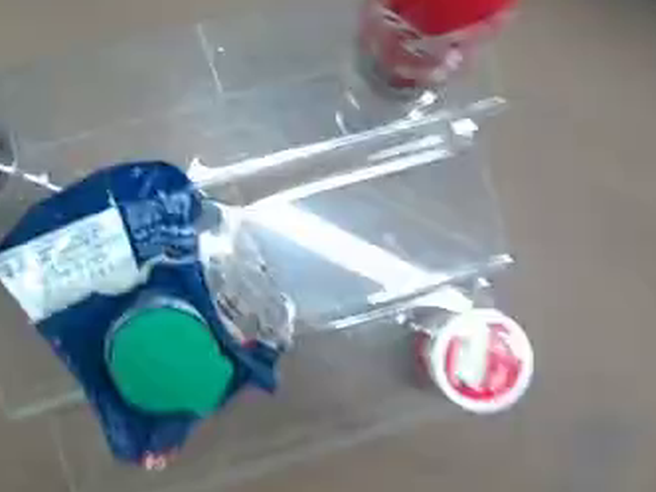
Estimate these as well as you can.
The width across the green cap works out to 3.6 cm.
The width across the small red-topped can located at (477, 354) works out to 5.8 cm.
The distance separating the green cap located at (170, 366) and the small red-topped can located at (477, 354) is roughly 22.2 cm.
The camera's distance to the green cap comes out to 22.4 cm.
